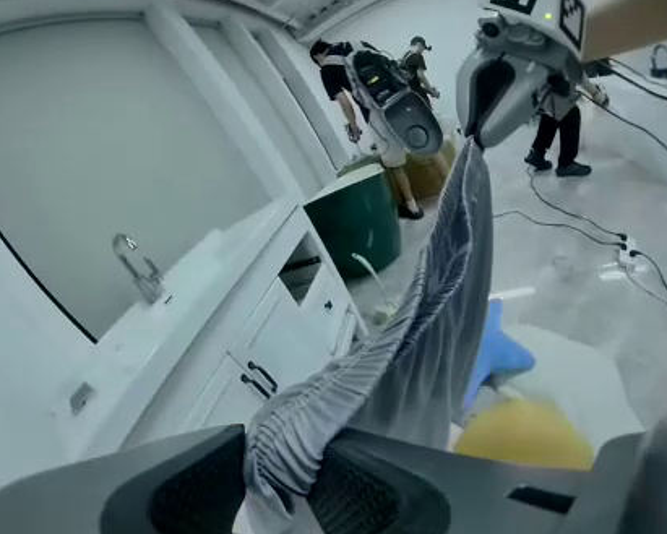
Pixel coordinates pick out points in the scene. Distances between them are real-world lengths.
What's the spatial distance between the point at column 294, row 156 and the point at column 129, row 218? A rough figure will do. ~1853 mm
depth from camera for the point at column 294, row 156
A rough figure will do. ~2397 mm
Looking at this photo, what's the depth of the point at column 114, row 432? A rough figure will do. ~210 mm
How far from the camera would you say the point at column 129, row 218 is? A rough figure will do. ~846 mm
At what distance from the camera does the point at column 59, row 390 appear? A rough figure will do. ~380 mm
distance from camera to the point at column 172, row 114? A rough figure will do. ~1192 mm
